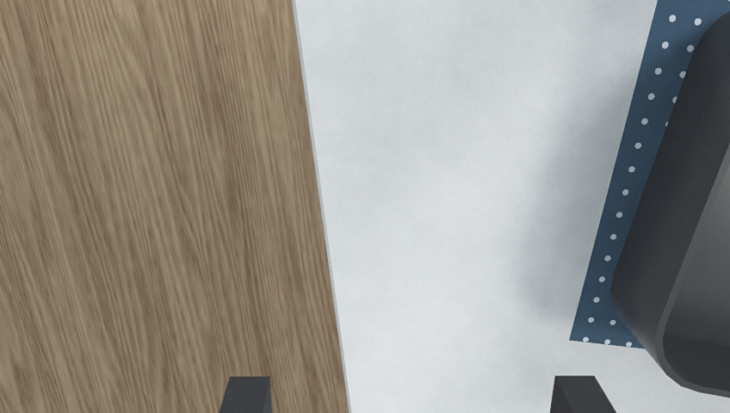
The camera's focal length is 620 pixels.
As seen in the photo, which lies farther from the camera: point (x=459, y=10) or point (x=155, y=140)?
Point (x=155, y=140).
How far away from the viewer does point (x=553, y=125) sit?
35 cm.
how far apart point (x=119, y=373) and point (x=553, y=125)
116 cm.
